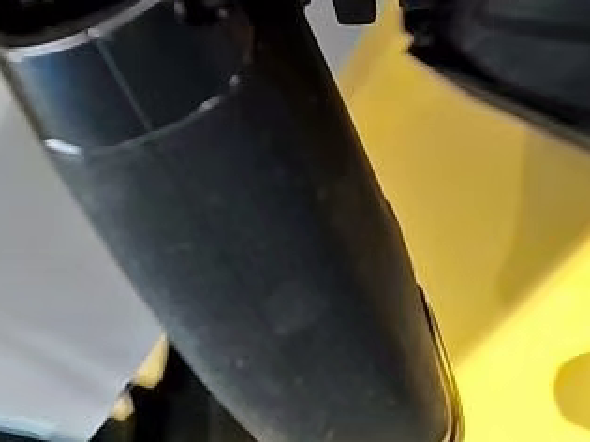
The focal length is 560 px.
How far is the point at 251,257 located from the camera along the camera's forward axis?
7.3 centimetres

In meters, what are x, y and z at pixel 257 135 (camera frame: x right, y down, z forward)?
(-0.004, -0.010, 0.066)

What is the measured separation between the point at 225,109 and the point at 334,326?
0.114ft

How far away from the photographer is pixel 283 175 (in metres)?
0.069

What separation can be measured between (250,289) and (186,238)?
11 mm

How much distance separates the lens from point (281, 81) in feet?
0.214

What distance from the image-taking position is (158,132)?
0.207 feet

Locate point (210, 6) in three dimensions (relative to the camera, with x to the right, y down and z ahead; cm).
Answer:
(-0.9, -2.3, 5.9)

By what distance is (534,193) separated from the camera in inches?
8.37

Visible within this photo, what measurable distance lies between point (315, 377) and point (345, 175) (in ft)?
0.101

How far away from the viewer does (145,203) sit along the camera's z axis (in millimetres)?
69

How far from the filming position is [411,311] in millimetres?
87

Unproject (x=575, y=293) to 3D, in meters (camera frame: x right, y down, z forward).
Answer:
(0.092, 0.023, 0.181)

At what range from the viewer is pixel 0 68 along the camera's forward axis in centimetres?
6.5

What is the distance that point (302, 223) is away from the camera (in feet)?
0.237

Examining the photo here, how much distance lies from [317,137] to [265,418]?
0.045 metres
